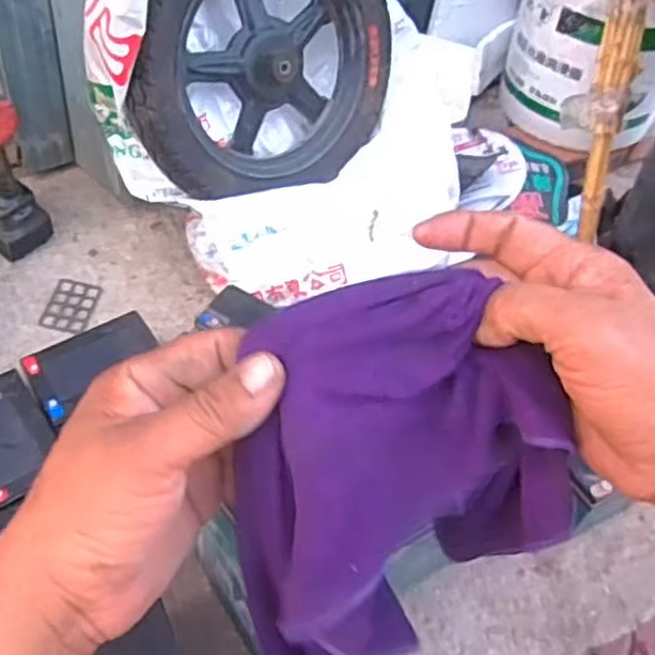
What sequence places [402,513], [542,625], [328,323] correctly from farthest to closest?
[542,625], [402,513], [328,323]

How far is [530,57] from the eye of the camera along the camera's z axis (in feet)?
3.988

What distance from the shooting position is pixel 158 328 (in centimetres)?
101.3

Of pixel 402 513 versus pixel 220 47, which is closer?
pixel 402 513

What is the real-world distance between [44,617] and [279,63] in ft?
2.469

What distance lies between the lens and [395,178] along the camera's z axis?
97.8 cm

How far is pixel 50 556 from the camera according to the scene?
0.901 feet

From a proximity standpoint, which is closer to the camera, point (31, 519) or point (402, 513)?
point (31, 519)

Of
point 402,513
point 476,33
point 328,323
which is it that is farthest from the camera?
point 476,33

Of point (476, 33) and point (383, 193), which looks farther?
point (476, 33)

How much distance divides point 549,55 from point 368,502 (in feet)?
3.397

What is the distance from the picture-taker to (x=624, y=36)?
960mm

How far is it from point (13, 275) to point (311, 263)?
422mm

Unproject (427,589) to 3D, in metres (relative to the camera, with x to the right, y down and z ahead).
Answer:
(0.105, 0.278, 0.827)

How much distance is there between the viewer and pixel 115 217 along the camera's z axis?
1.102 meters

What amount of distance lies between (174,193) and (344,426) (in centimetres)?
68.1

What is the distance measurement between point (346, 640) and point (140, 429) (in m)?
0.148

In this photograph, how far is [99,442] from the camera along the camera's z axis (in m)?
0.275

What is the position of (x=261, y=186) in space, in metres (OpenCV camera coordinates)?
(-0.084, -0.176, 0.938)

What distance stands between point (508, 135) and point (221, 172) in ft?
1.935

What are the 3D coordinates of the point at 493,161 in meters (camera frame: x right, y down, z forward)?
(0.254, -0.258, 1.203)

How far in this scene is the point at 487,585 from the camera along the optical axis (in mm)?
845

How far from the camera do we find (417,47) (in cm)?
107.4
